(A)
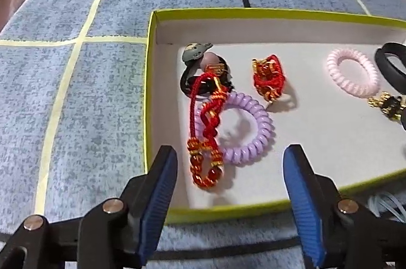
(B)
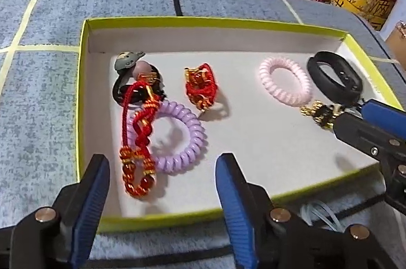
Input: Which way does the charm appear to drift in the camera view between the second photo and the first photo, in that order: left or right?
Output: right
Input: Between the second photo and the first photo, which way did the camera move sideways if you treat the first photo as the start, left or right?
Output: right
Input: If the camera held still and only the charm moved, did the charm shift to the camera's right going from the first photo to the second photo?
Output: no
